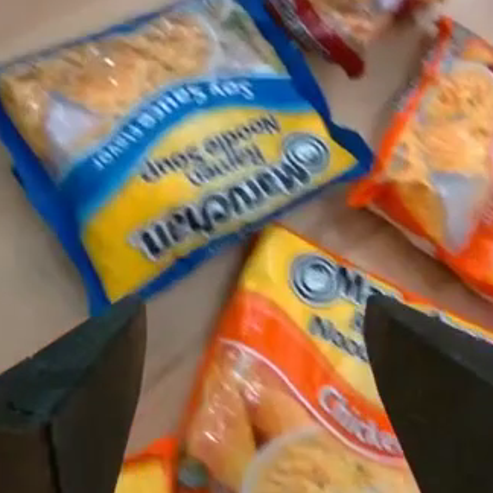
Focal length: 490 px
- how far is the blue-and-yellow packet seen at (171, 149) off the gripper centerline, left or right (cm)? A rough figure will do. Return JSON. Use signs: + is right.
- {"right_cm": -3}
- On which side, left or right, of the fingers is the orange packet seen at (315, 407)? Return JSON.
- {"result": "right"}
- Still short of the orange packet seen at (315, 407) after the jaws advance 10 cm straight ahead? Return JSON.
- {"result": false}
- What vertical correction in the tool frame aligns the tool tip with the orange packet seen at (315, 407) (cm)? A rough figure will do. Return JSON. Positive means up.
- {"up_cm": -7}
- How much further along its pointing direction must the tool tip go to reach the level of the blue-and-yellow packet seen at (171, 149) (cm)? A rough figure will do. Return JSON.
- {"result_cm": 10}
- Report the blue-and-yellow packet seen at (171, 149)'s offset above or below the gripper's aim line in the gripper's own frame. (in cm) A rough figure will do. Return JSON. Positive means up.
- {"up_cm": 2}
